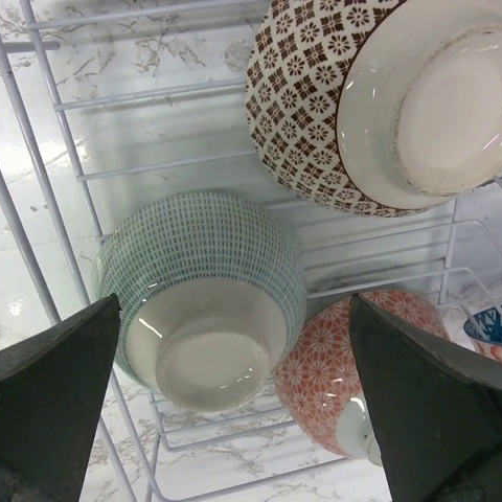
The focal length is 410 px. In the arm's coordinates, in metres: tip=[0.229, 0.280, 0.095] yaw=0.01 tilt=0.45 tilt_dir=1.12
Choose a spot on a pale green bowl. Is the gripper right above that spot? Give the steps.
Pale green bowl: at (203, 293)
Where the gripper would land: (224, 286)
Gap right in the image ≈ -0.008 m
Gap up in the image ≈ -0.002 m
Image right, in the arm's axes = (cos(yaw), sin(yaw)) = (cos(0.01), sin(0.01)) = (1.000, 0.010)
Image up, in the arm's axes = (-sin(yaw), cos(yaw)) = (-0.010, 1.000)
Move = gap right × image right + gap up × image up = -0.008 × (1.000, 0.010) + (-0.002) × (-0.010, 1.000) = (-0.008, -0.002) m
New position = tip + move = (0.229, 0.280) + (-0.008, -0.002) = (0.221, 0.278) m
Length of the move = √((-0.008)² + (-0.002)²) = 0.008 m
Lined up (within 0.02 m)? 0.008 < 0.02, so yes
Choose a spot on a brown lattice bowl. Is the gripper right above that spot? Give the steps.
Brown lattice bowl: at (375, 105)
Where the gripper would land: (224, 286)
Gap right in the image ≈ 0.047 m
Gap up in the image ≈ 0.070 m
Image right, in the arm's axes = (cos(yaw), sin(yaw)) = (cos(0.01), sin(0.01)) = (1.000, 0.010)
Image up, in the arm's axes = (-sin(yaw), cos(yaw)) = (-0.010, 1.000)
Move = gap right × image right + gap up × image up = 0.047 × (1.000, 0.010) + 0.070 × (-0.010, 1.000) = (0.046, 0.070) m
New position = tip + move = (0.229, 0.280) + (0.046, 0.070) = (0.275, 0.350) m
Length of the move = √(0.046² + 0.070²) = 0.084 m
Lined up (within 0.02 m)? 0.084 ≥ 0.02, so no
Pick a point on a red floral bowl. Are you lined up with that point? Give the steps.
Red floral bowl: at (344, 366)
Where the gripper would land: (224, 286)
Gap right in the image ≈ 0.065 m
Gap up in the image ≈ -0.066 m
Image right, in the arm's axes = (cos(yaw), sin(yaw)) = (cos(0.01), sin(0.01)) = (1.000, 0.010)
Image up, in the arm's axes = (-sin(yaw), cos(yaw)) = (-0.010, 1.000)
Move = gap right × image right + gap up × image up = 0.065 × (1.000, 0.010) + (-0.066) × (-0.010, 1.000) = (0.066, -0.065) m
New position = tip + move = (0.229, 0.280) + (0.066, -0.065) = (0.295, 0.215) m
Length of the move = √(0.066² + (-0.065)²) = 0.093 m
Lined up (within 0.02 m)? 0.093 ≥ 0.02, so no
